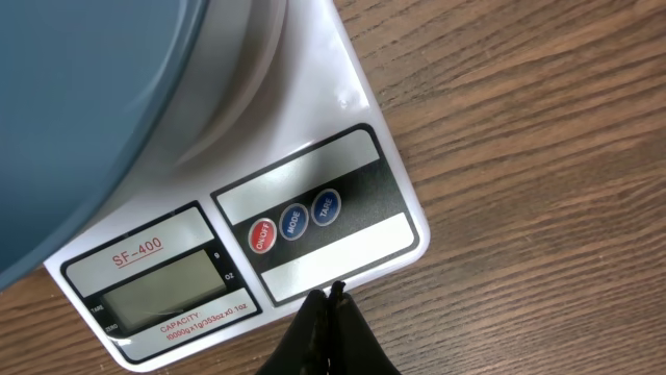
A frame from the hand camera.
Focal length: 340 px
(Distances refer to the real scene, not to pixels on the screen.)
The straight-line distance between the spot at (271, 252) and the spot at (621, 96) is six inches.
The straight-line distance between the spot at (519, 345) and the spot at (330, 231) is four inches.
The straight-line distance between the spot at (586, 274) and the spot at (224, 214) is six inches.
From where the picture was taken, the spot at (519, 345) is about six inches away.
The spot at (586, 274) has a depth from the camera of six inches.
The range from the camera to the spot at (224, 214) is five inches.
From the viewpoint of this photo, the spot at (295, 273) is six inches away.
